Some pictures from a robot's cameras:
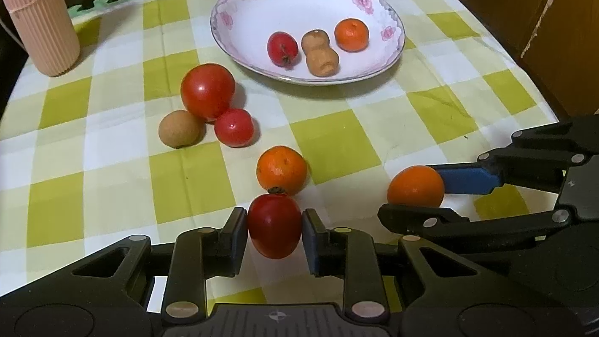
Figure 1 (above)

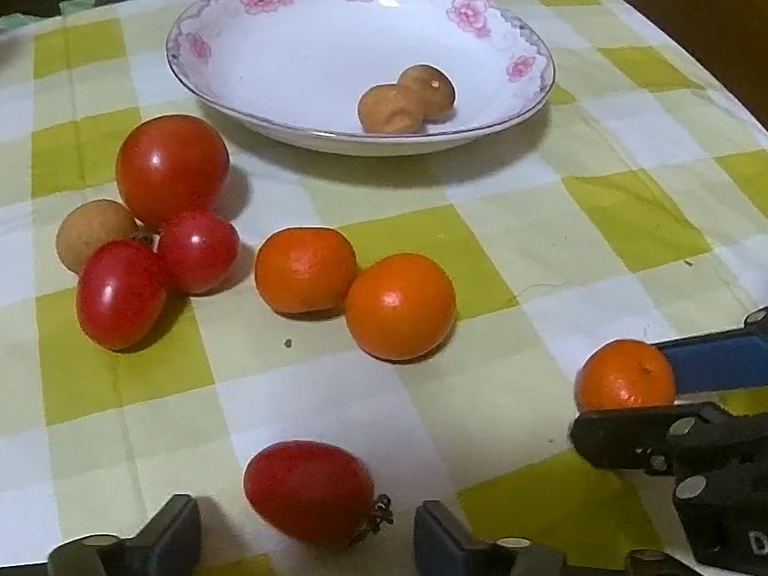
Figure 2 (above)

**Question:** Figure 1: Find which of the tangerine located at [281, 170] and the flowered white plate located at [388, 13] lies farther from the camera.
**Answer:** The flowered white plate.

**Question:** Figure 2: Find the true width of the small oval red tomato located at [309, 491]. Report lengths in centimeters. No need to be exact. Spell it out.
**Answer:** Three centimetres.

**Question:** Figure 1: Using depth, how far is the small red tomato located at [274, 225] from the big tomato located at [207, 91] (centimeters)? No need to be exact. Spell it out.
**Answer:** Twelve centimetres.

